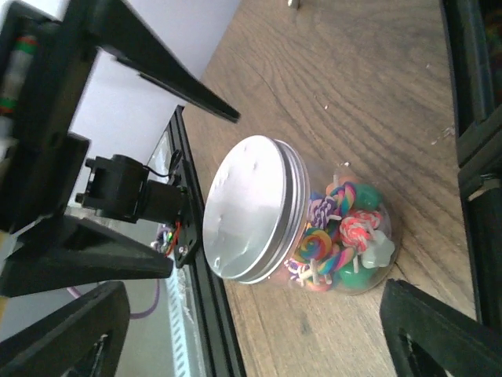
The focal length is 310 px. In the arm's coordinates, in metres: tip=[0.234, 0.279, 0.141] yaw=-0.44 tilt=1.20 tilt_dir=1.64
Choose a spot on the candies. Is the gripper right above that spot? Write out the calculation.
Candies: at (345, 236)
Spot straight below the gripper: (441, 326)
Error right in the picture ≈ -0.024 m
Error up in the picture ≈ 0.049 m
Picture right, in the arm's axes = (cos(yaw), sin(yaw)) = (cos(-0.44), sin(-0.44)) = (0.905, -0.426)
Picture up, in the arm's axes = (-sin(yaw), cos(yaw)) = (0.426, 0.905)
Move = error right * picture right + error up * picture up = -0.024 * (0.905, -0.426) + 0.049 * (0.426, 0.905) = (-0.001, 0.055) m
Target = tip + move = (0.234, 0.279) + (-0.001, 0.055) = (0.233, 0.334) m
Distance to move = sqrt((-0.001)^2 + 0.055^2) = 0.055 m
Lined up (within 0.02 m)? 0.055 >= 0.02, so no
